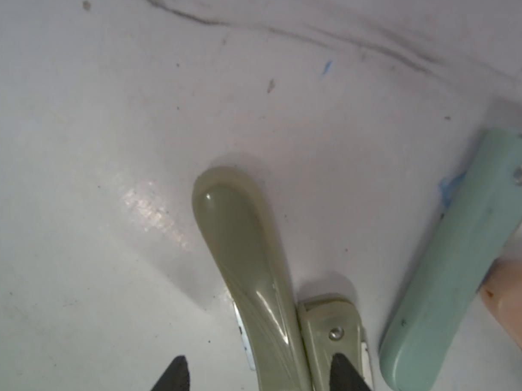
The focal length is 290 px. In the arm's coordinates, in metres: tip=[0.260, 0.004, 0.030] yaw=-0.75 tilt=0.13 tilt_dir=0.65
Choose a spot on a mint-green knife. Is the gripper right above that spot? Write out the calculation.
Mint-green knife: pixel (512, 169)
Where the gripper would land: (246, 338)
Offset right in the picture: about 0.079 m
Offset up in the picture: about 0.059 m
Picture right, in the arm's axes = (cos(yaw), sin(yaw)) = (cos(-0.75), sin(-0.75)) = (0.732, -0.682)
Picture up, in the arm's axes = (-sin(yaw), cos(yaw)) = (0.682, 0.732)
Move = offset right * picture right + offset up * picture up = 0.079 * (0.732, -0.682) + 0.059 * (0.682, 0.732) = (0.098, -0.011) m
Goal = tip + move = (0.260, 0.004) + (0.098, -0.011) = (0.358, -0.007) m
Distance to move = sqrt(0.098^2 + (-0.011)^2) = 0.099 m
Lined up (within 0.02 m)? 0.099 >= 0.02, so no
